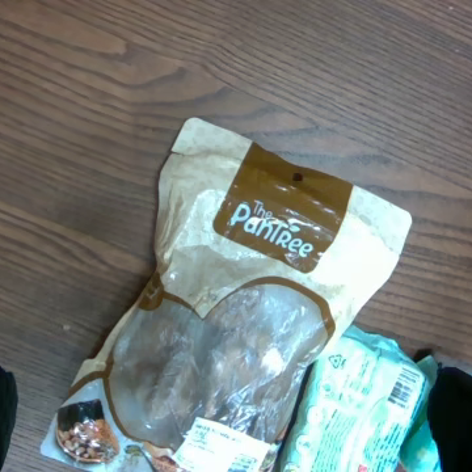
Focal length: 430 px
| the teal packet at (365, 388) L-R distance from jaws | 3.7 inches right. |
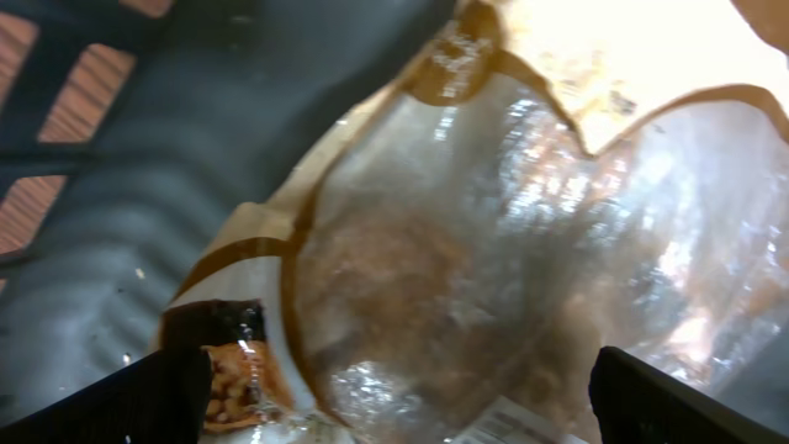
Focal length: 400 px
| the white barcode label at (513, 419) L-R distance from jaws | 1.3 inches right. |
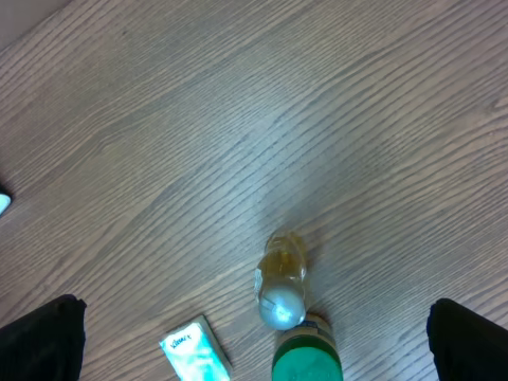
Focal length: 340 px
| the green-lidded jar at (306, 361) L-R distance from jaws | 1.4 inches right. |
